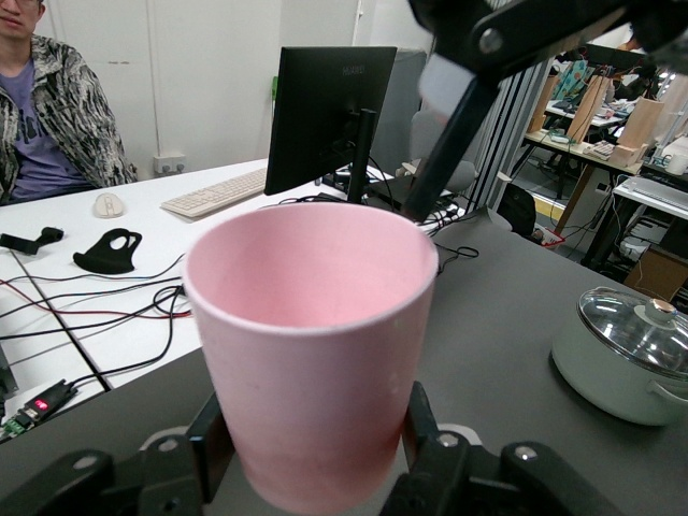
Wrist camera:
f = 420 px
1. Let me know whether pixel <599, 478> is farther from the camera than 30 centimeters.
Yep
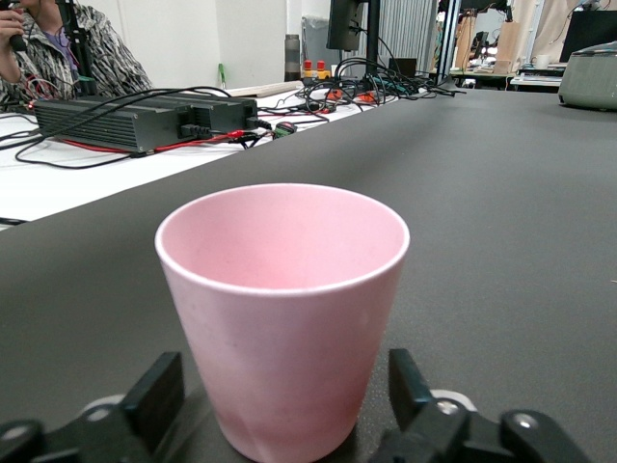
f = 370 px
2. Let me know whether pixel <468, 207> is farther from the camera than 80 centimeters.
Nope
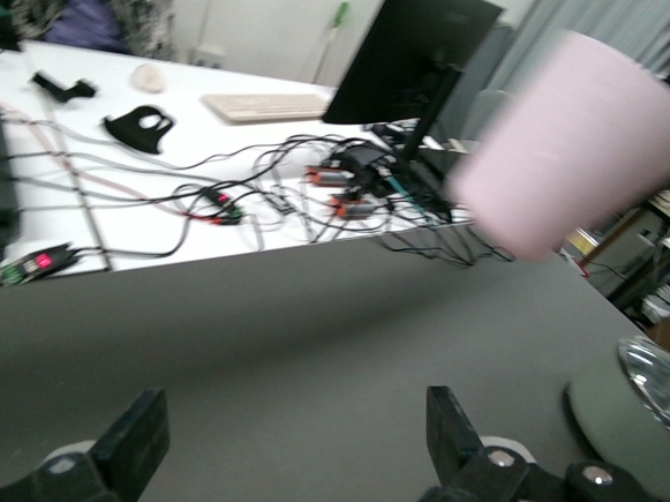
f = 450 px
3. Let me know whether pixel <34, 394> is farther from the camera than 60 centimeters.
Nope
